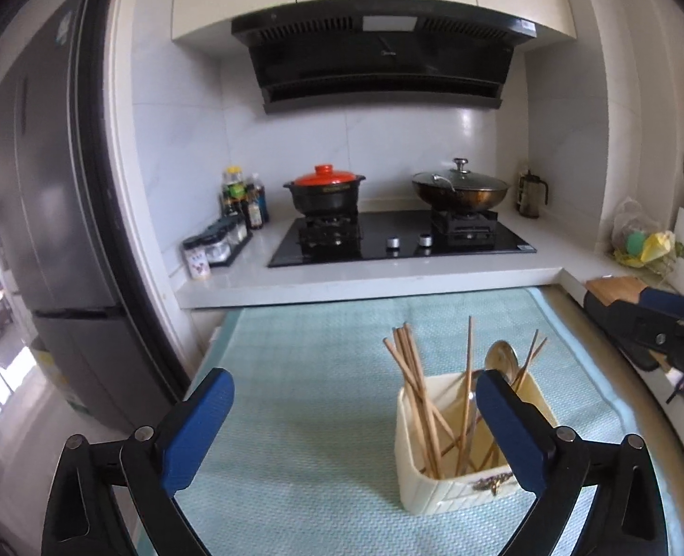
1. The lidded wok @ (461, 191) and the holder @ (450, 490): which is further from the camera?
the lidded wok
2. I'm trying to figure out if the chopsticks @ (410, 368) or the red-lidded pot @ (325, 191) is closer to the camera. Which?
the chopsticks
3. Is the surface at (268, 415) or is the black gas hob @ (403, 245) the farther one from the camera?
the black gas hob @ (403, 245)
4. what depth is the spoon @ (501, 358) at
around 279 millimeters
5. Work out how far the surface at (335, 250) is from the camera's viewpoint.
around 797 millimeters
